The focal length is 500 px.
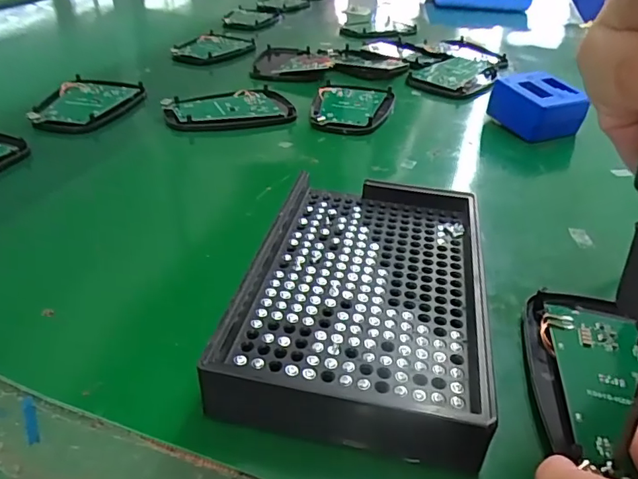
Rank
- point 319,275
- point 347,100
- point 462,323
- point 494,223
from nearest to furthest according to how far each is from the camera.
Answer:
point 462,323 < point 319,275 < point 494,223 < point 347,100

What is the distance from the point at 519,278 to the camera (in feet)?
0.769

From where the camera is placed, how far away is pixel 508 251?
0.252m

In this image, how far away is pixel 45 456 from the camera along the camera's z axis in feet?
0.501

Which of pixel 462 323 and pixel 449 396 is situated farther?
pixel 462 323

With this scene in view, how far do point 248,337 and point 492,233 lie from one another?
0.147m

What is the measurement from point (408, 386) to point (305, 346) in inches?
1.48

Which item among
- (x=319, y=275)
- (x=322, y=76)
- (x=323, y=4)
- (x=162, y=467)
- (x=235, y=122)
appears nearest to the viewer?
(x=162, y=467)

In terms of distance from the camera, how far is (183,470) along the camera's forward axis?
15.2 cm

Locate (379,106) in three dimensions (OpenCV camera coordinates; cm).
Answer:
(4.9, -10.8, 40.6)

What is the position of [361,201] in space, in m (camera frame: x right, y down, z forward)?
(0.022, -0.020, 0.258)

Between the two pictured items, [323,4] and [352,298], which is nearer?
[352,298]

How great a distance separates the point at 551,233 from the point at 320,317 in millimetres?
153

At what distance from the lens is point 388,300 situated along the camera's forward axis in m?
0.197

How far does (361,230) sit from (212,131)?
0.571ft

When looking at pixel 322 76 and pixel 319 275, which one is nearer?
pixel 319 275

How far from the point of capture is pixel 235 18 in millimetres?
639

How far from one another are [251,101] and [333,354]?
0.904 feet

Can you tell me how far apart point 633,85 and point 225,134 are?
11.52 inches

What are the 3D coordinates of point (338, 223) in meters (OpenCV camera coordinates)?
(0.009, -0.007, 0.240)

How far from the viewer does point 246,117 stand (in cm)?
37.1

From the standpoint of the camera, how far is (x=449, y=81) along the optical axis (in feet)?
1.516

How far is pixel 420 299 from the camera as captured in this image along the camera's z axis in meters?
0.197
